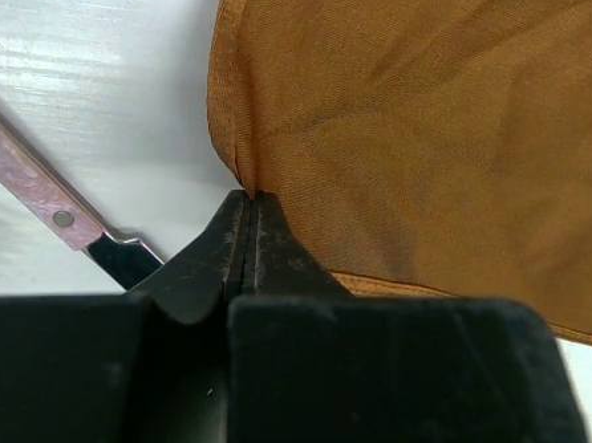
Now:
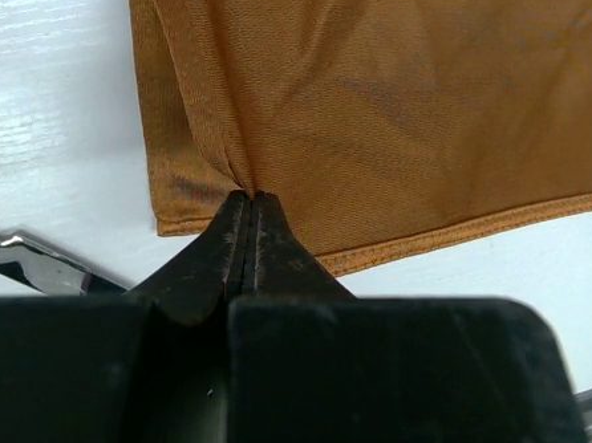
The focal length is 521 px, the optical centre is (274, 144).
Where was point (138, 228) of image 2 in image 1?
hidden
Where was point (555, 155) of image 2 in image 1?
out of view
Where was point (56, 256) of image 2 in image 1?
hidden
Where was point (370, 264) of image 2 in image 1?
hidden
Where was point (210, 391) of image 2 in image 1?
on the gripper
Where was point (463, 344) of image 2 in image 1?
on the gripper
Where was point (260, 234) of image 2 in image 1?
on the gripper
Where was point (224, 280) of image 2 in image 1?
on the gripper
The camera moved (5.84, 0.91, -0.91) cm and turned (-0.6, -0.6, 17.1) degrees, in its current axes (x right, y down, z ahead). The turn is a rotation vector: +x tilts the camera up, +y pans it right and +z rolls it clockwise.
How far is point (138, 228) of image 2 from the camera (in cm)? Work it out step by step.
Match in image 1: hidden, so can't triangulate
Estimated depth ≈ 19.8 cm
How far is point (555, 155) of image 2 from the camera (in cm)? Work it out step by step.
Match in image 1: out of view, so can't triangulate
Estimated depth ≈ 24.0 cm
